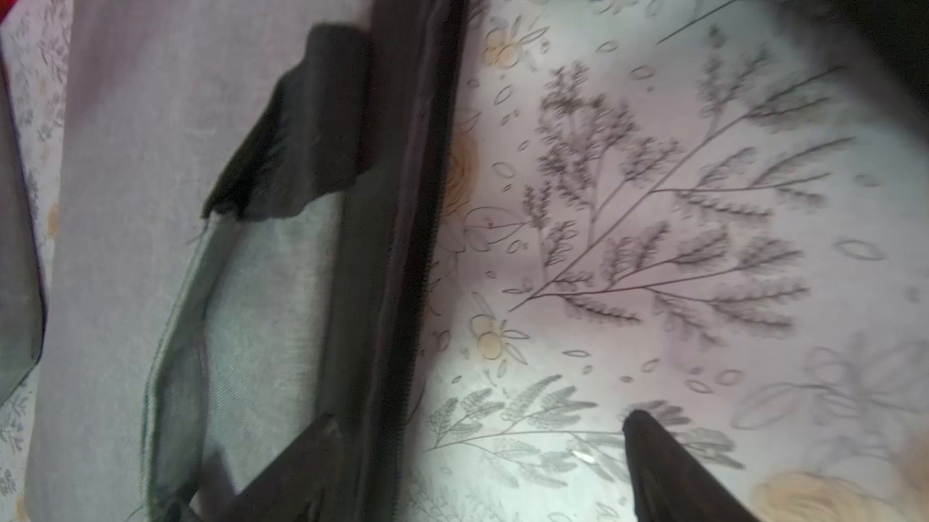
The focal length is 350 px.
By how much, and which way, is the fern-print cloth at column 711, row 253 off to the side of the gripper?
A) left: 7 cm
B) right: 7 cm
B
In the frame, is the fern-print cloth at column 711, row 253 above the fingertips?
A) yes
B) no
A
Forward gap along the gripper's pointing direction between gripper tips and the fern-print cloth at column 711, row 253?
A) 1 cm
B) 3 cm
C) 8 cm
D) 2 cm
B
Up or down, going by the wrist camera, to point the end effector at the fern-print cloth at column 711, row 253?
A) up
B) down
A
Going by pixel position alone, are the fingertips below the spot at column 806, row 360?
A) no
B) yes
B
